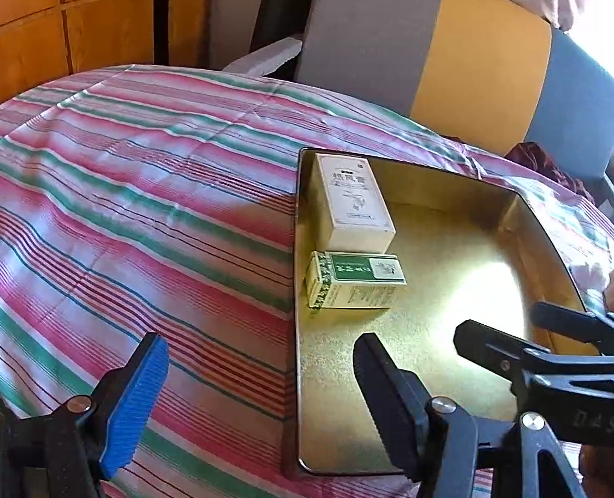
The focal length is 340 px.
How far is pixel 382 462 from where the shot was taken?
0.601 ft

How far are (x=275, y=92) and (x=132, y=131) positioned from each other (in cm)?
24.1

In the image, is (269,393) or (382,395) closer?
(382,395)

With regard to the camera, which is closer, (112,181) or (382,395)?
(382,395)

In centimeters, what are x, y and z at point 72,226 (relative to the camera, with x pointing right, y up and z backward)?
(-22.1, 2.2, -26.3)

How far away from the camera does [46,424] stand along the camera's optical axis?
5.5 cm

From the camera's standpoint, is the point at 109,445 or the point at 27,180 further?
the point at 27,180

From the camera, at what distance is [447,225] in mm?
357

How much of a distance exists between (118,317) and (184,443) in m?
0.10

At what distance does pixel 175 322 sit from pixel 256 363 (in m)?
0.07

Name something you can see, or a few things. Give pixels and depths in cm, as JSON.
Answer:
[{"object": "striped cloth", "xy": [104, 216], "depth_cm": 28.0}]

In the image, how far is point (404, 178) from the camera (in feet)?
1.12

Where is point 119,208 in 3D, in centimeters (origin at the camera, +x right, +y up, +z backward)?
(-18.1, 4.0, -29.0)

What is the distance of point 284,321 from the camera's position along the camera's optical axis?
0.24 m

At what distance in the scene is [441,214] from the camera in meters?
0.37

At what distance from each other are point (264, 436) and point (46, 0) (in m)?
0.94

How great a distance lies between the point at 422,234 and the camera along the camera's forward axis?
0.34 meters

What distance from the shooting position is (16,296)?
19.8 cm
